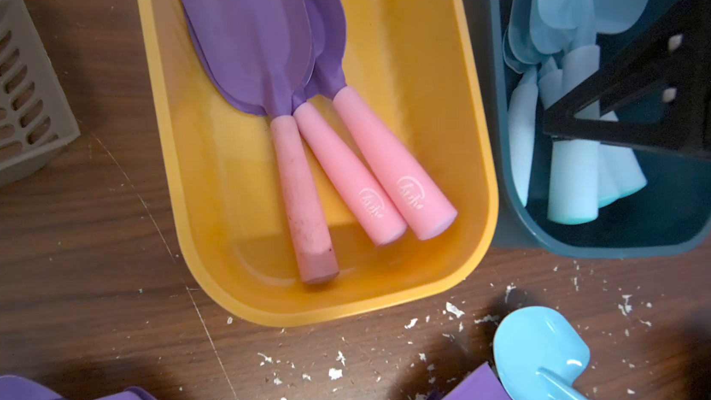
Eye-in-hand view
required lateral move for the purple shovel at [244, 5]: left
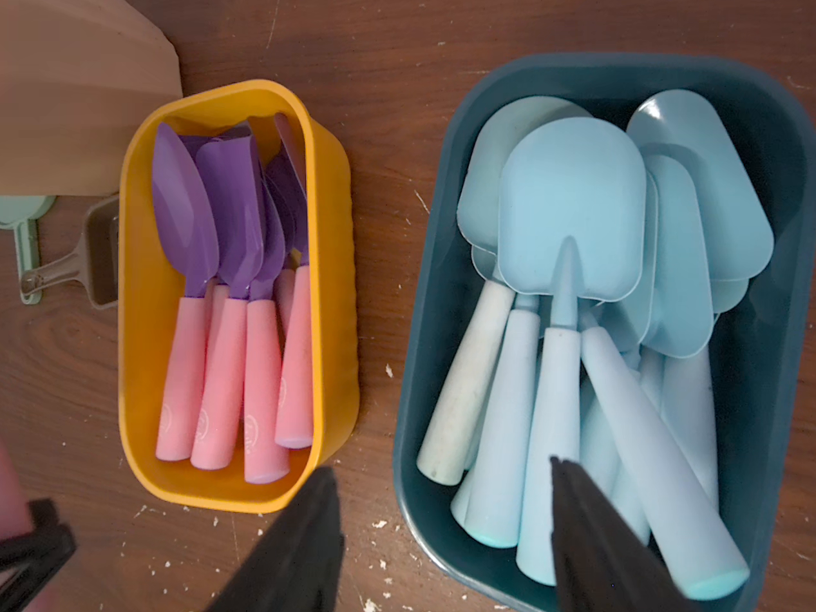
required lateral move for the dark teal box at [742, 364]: right
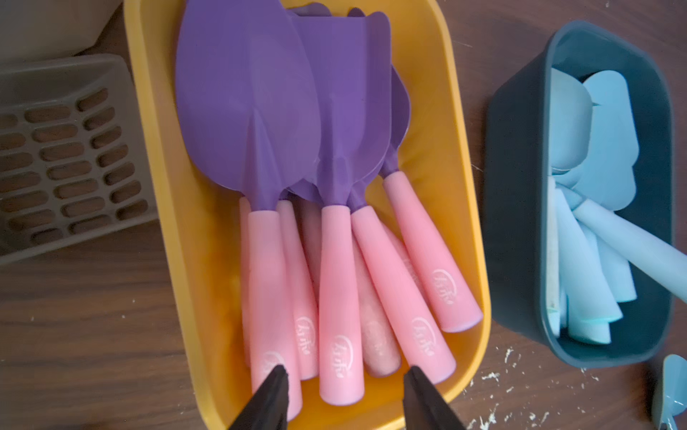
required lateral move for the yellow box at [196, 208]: left
